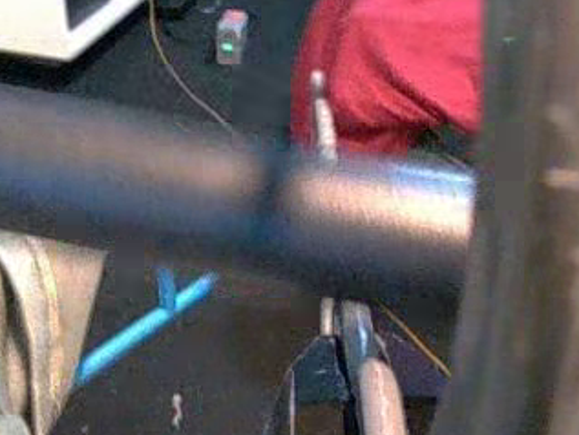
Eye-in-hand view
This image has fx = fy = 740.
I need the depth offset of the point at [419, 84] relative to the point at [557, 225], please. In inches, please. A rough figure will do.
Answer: 43 inches more distance.
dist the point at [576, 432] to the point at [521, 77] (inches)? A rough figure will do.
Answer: About 1 inch apart.
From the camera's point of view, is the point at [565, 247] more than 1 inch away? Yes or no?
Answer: yes
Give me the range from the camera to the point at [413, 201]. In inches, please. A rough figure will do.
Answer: 2 inches from the camera.
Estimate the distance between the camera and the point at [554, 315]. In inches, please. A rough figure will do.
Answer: It's about 2 inches away.
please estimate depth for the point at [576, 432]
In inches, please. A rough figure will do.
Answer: The point at [576, 432] sits about 2 inches away.
